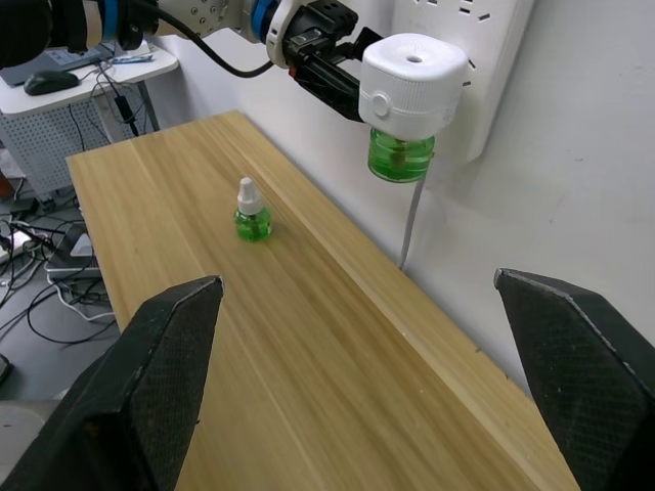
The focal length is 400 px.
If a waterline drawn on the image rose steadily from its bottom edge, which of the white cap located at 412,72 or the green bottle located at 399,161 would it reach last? The white cap.
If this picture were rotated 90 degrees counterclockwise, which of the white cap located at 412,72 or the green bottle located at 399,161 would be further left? The white cap.
